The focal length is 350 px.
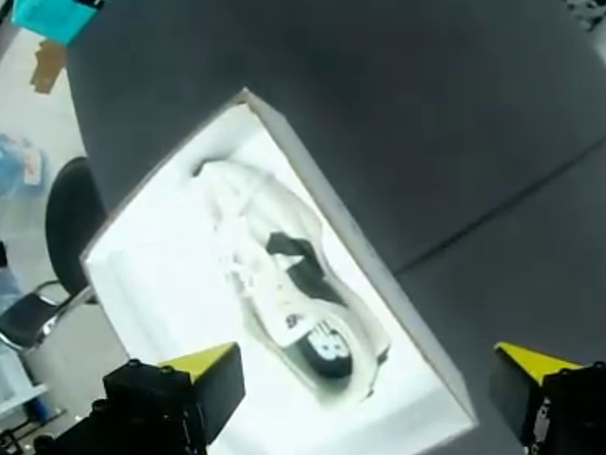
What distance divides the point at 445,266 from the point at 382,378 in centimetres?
14.9

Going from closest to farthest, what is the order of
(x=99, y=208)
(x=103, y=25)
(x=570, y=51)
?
(x=570, y=51), (x=103, y=25), (x=99, y=208)

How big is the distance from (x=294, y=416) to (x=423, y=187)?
0.33 m

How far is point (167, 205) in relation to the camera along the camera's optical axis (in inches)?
16.33

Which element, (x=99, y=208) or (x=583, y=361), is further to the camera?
(x=99, y=208)

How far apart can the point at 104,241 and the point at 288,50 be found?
0.32 metres

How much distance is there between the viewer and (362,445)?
343mm

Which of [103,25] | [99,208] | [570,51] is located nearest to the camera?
[570,51]

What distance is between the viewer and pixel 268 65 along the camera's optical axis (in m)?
0.40

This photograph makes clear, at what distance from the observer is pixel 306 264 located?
1.084 ft

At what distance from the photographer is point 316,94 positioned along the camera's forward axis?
1.251 feet

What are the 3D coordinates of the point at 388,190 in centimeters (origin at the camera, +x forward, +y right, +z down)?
(36.5, 9.2, -4.0)

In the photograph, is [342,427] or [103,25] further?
[103,25]

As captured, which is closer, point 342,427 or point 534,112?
point 534,112

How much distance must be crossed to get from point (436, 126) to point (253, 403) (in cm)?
41.0

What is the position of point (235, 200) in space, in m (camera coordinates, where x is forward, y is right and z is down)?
(0.341, -0.068, -0.026)

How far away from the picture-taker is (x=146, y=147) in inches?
17.81

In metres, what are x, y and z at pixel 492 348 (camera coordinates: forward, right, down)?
(0.340, 0.212, 0.143)

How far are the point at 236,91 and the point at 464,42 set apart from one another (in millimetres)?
282

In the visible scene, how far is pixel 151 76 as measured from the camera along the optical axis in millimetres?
448

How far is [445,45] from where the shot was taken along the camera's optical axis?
33.7cm

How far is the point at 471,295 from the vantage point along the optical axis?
345 mm

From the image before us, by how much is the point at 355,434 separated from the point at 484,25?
20.67 inches
